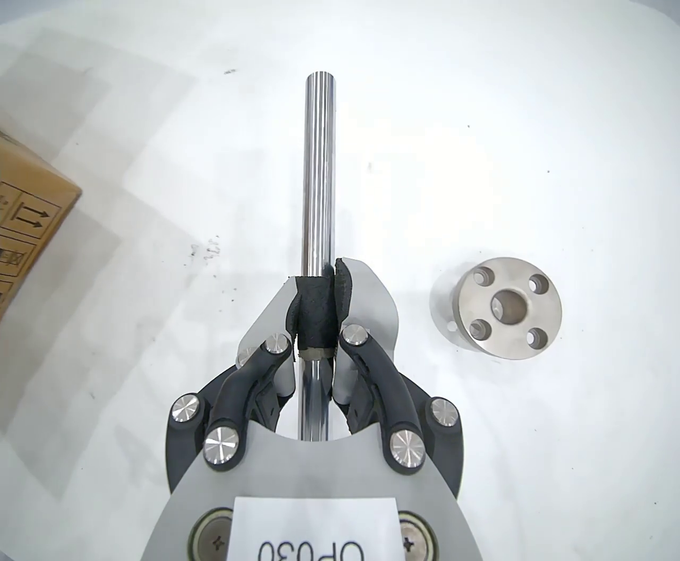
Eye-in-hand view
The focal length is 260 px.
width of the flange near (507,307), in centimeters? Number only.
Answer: 6.1
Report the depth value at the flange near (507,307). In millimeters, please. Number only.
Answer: 143
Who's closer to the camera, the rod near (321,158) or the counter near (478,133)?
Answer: rod
